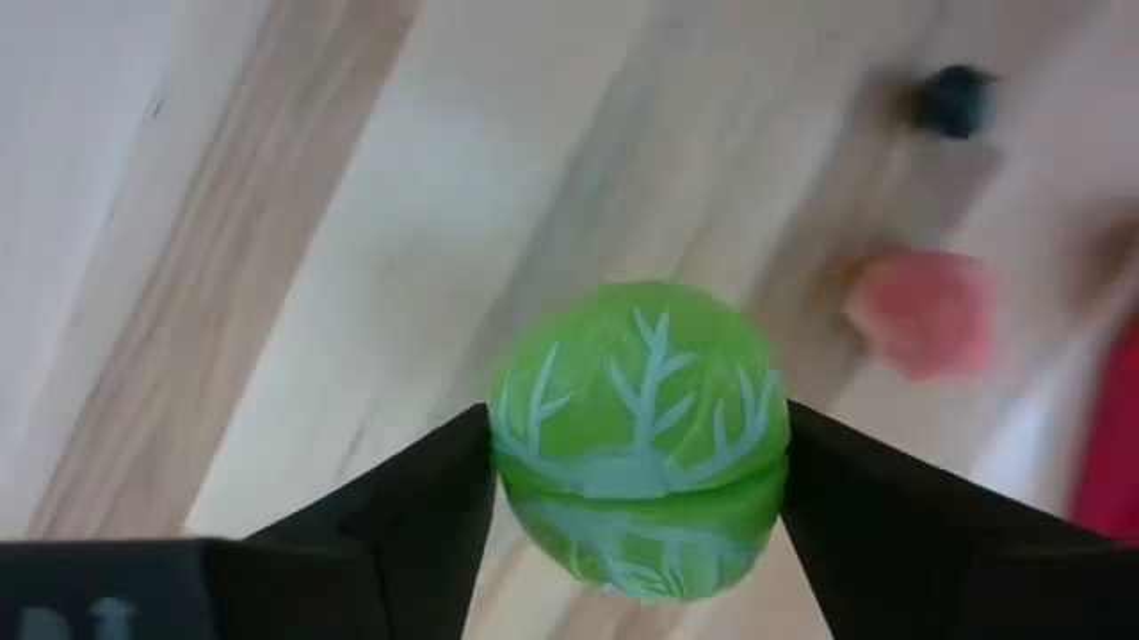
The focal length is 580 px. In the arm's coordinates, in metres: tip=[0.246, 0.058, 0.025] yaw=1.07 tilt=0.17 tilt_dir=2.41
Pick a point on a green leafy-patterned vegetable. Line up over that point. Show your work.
Green leafy-patterned vegetable: pixel (639, 447)
Spot straight below the gripper: (628, 425)
Gap right in the image ≈ -0.002 m
Gap up in the image ≈ 0.005 m (measured parallel to the ground, though from here the point appears below the landing spot)
Image right, in the arm's axes = (cos(yaw), sin(yaw)) = (cos(1.07), sin(1.07)) = (0.480, 0.877)
Image up, in the arm's axes = (-sin(yaw), cos(yaw)) = (-0.877, 0.480)
Move = gap right × image right + gap up × image up = -0.002 × (0.480, 0.877) + 0.005 × (-0.877, 0.480) = (-0.005, 0.001) m
New position = tip + move = (0.246, 0.058) + (-0.005, 0.001) = (0.241, 0.059) m
Length of the move = √((-0.005)² + 0.001²) = 0.005 m
Already lined up (within 0.02 m)? 0.005 < 0.02, so yes
